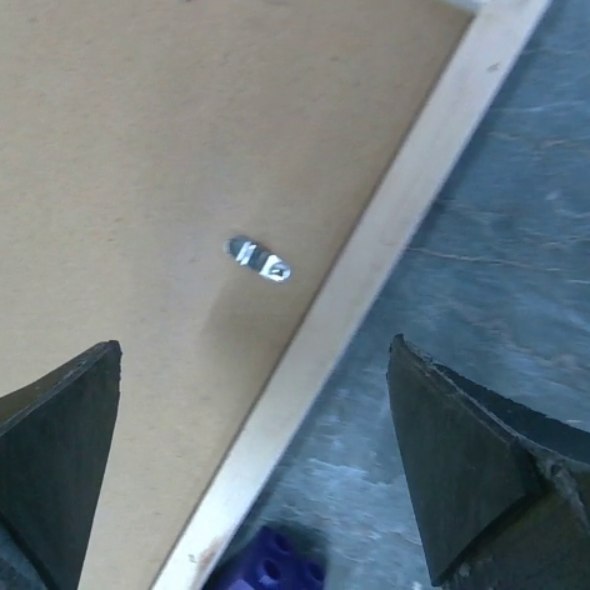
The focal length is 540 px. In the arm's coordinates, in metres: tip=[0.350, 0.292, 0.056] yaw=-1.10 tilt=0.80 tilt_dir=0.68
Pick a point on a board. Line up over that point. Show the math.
Board: at (13, 149)
Where the gripper would land: (276, 329)
Error right in the picture ≈ -0.099 m
Error up in the picture ≈ 0.064 m
Picture right, in the arm's axes = (cos(yaw), sin(yaw)) = (cos(-1.10), sin(-1.10)) = (0.454, -0.891)
Picture up, in the arm's axes = (-sin(yaw), cos(yaw)) = (0.891, 0.454)
Move = error right · picture right + error up · picture up = -0.099 · (0.454, -0.891) + 0.064 · (0.891, 0.454) = (0.012, 0.117) m
Target = tip + move = (0.350, 0.292) + (0.012, 0.117) = (0.362, 0.409) m
Distance to move = √(0.012² + 0.117²) = 0.118 m
Lined up before moving (within 0.02 m)? 0.118 ≥ 0.02, so no
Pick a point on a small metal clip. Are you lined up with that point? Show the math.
Small metal clip: at (251, 255)
Where the gripper would land: (276, 329)
Error right in the picture ≈ -0.008 m
Error up in the picture ≈ 0.026 m
Picture right, in the arm's axes = (cos(yaw), sin(yaw)) = (cos(-1.10), sin(-1.10)) = (0.454, -0.891)
Picture up, in the arm's axes = (-sin(yaw), cos(yaw)) = (0.891, 0.454)
Move = error right · picture right + error up · picture up = -0.008 · (0.454, -0.891) + 0.026 · (0.891, 0.454) = (0.020, 0.019) m
Target = tip + move = (0.350, 0.292) + (0.020, 0.019) = (0.370, 0.311) m
Distance to move = √(0.020² + 0.019²) = 0.028 m
Lined up (within 0.02 m)? 0.028 ≥ 0.02, so no
